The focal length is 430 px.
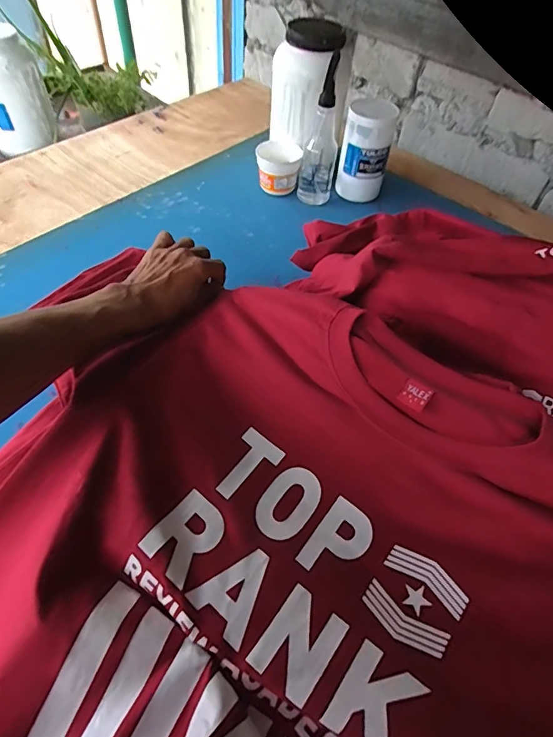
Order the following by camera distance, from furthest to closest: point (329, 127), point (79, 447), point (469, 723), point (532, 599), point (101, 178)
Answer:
point (101, 178) → point (329, 127) → point (79, 447) → point (532, 599) → point (469, 723)

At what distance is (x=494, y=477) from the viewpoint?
0.362 metres

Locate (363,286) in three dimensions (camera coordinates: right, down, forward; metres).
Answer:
(0.110, -0.103, 0.549)

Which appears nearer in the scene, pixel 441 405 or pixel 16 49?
pixel 441 405

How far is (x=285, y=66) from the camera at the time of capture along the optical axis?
834 millimetres

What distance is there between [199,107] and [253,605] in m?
1.245

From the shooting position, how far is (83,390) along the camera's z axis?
41.5 cm

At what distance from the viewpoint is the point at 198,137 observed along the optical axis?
1.071m

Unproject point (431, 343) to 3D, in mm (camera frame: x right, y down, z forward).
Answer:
(185, -30, 520)

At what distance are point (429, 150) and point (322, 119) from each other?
19.44 inches

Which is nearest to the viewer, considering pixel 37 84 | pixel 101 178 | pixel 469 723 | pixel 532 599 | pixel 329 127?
pixel 469 723

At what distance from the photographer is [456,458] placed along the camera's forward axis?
0.368 metres

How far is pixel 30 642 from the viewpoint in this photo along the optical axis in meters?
0.314

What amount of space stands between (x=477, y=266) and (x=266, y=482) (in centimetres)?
36.4

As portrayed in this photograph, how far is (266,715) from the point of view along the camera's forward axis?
0.320m

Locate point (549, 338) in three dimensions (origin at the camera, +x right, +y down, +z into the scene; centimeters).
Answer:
(29.3, -3.3, 46.6)

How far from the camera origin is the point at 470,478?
0.365m

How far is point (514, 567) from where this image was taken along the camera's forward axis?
34.0 centimetres

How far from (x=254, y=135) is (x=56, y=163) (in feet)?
1.568

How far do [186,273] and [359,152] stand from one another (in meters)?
0.546

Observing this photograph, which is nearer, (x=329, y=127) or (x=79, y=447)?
(x=79, y=447)

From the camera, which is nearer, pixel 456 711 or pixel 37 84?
pixel 456 711

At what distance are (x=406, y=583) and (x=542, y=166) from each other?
1.079 m
